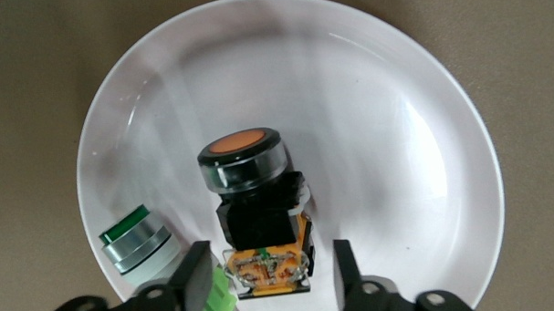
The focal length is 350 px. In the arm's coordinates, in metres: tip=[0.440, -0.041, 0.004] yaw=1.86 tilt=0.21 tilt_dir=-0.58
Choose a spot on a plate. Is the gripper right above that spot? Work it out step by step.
Plate: pixel (392, 127)
Going straight down, the gripper lands at: (270, 256)
Offset right in the picture: about 0.052 m
Offset up in the picture: about 0.061 m
Picture right, in the arm's axes = (cos(yaw), sin(yaw)) = (cos(1.86), sin(1.86)) = (-0.285, 0.958)
Picture up, in the arm's axes = (-sin(yaw), cos(yaw)) = (-0.958, -0.285)
Move = offset right * picture right + offset up * picture up = 0.052 * (-0.285, 0.958) + 0.061 * (-0.958, -0.285) = (-0.073, 0.032) m
New position = tip + move = (0.440, -0.041) + (-0.073, 0.032) = (0.367, -0.009) m
Distance to move = sqrt((-0.073)^2 + 0.032^2) = 0.080 m
Lined up (within 0.02 m)? 0.080 >= 0.02, so no
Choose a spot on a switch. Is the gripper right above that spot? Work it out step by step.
Switch: pixel (246, 181)
Going straight down, the gripper lands at: (270, 256)
Offset right in the picture: about -0.003 m
Offset up in the picture: about 0.045 m
Picture right, in the arm's axes = (cos(yaw), sin(yaw)) = (cos(1.86), sin(1.86)) = (-0.285, 0.958)
Picture up, in the arm's axes = (-sin(yaw), cos(yaw)) = (-0.958, -0.285)
Move = offset right * picture right + offset up * picture up = -0.003 * (-0.285, 0.958) + 0.045 * (-0.958, -0.285) = (-0.042, -0.016) m
New position = tip + move = (0.440, -0.041) + (-0.042, -0.016) = (0.398, -0.057) m
Distance to move = sqrt((-0.042)^2 + (-0.016)^2) = 0.045 m
Lined up (within 0.02 m)? 0.045 >= 0.02, so no
